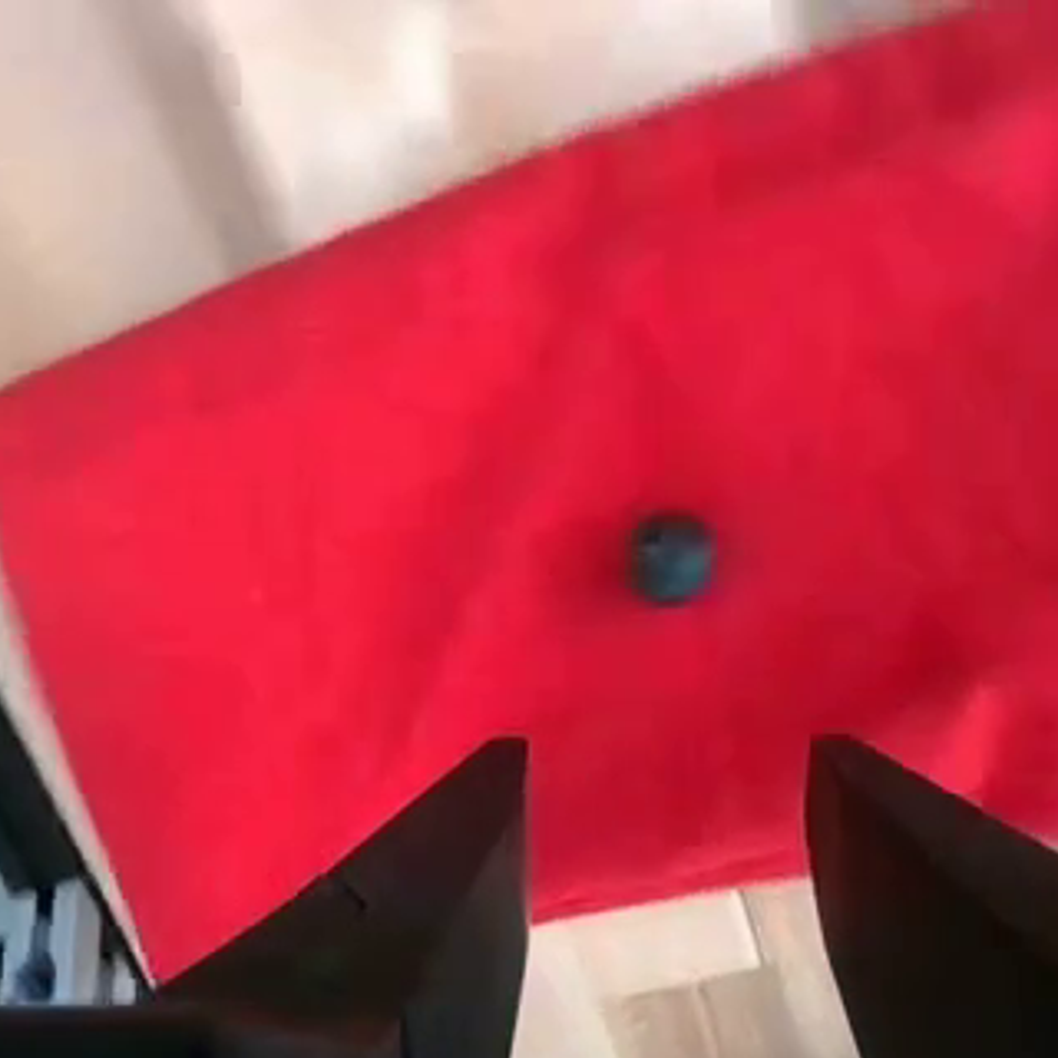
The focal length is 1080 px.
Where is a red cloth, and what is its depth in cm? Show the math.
Pixel: (950, 309)
Edges: (645, 119), (780, 870)
Span in pixels = √((780 − 645)² + (870 − 119)²) = 763 px
Real span ≈ 12.0 cm
Depth = focal length × real span ÷ span in pixels = 1080 × 12.0 ÷ 763 = 17.0 cm
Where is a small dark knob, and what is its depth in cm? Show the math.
Pixel: (672, 543)
Edges: (672, 514), (672, 603)
Span in pixels = 603 − 514 = 89 px
Real span ≈ 1.4 cm
Depth = focal length × real span ÷ span in pixels = 1080 × 1.4 ÷ 89 = 17.0 cm
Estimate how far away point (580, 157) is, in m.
0.16
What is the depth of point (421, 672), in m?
0.19
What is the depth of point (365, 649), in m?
0.19
